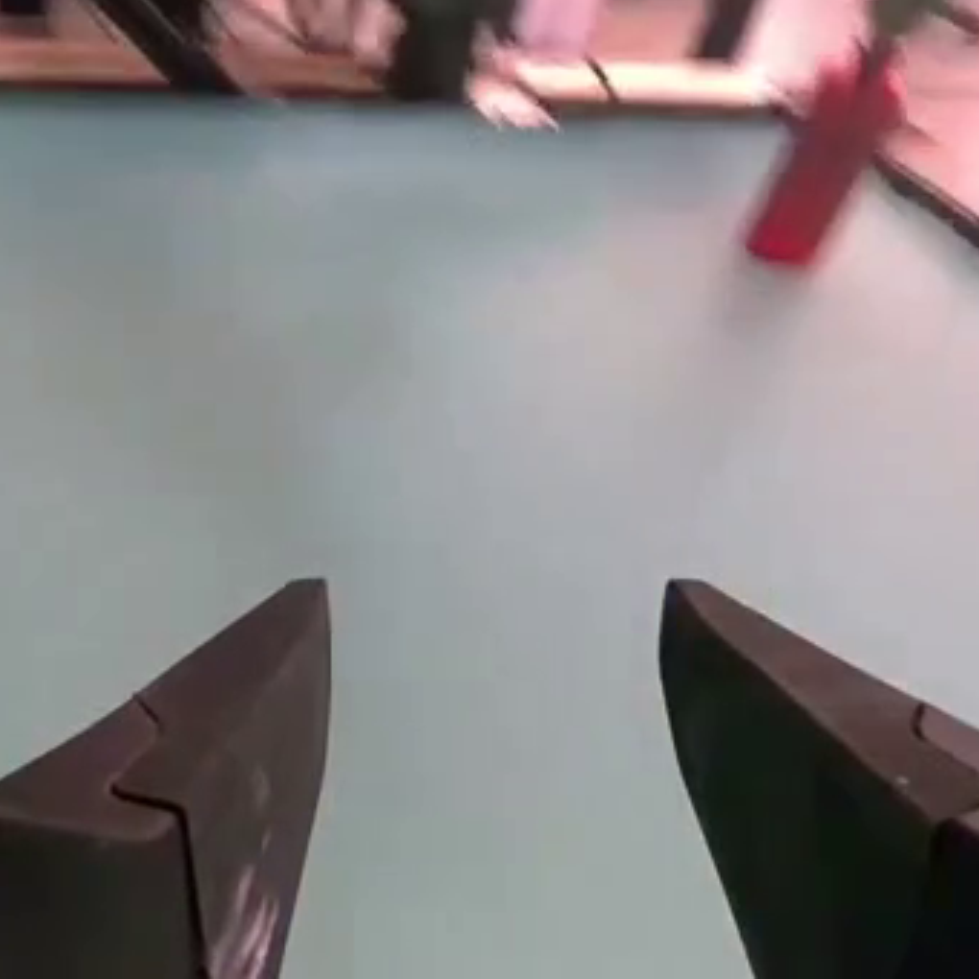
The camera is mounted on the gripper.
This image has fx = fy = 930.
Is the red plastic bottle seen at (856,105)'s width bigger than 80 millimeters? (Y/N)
N
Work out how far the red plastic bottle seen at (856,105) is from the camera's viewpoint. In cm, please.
51.1 centimeters
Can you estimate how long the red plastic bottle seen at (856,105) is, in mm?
112 millimeters
